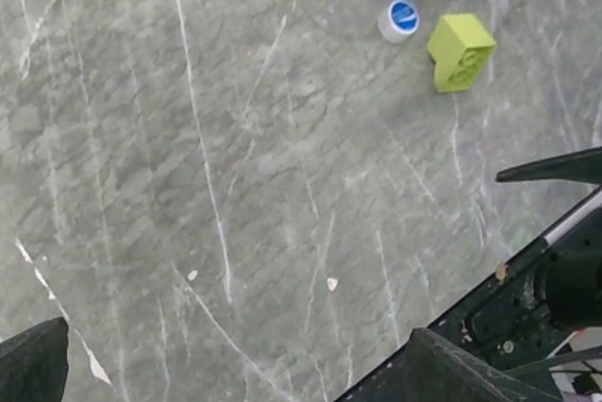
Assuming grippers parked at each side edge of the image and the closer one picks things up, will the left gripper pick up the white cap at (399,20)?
no
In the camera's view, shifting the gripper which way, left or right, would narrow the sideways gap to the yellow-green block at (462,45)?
right
